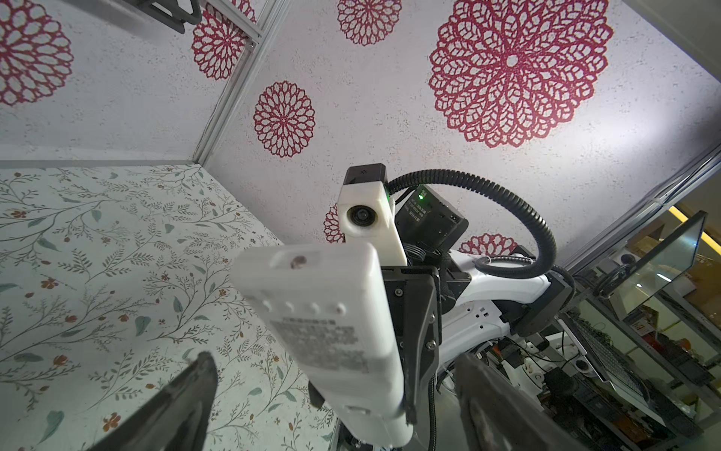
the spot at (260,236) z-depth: 29.7 in
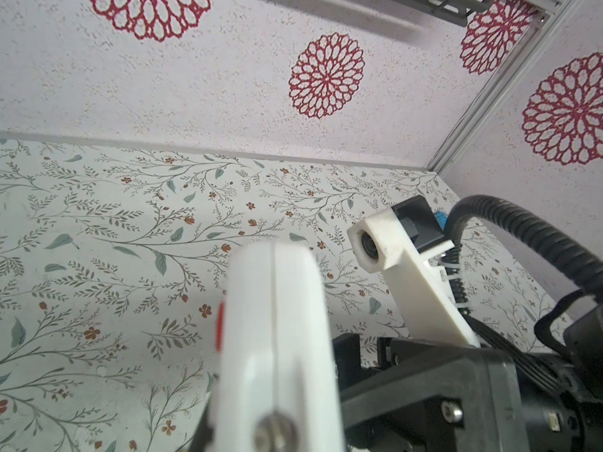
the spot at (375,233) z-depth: 7.5 in
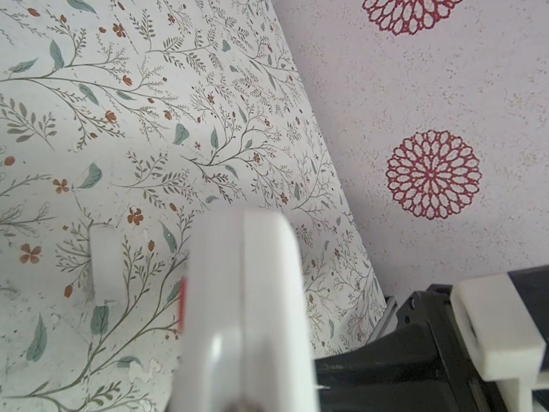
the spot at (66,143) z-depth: 10.9 in
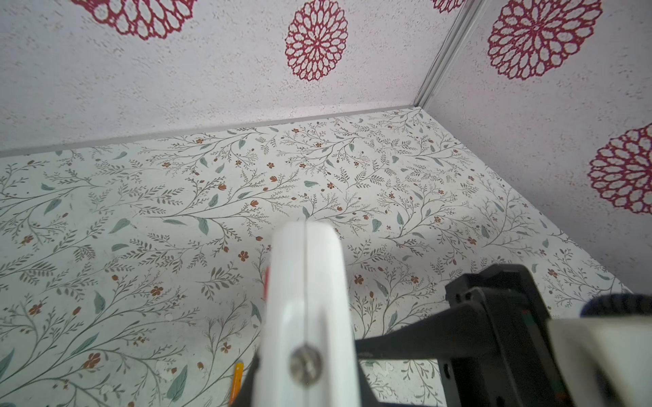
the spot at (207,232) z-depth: 15.6 in
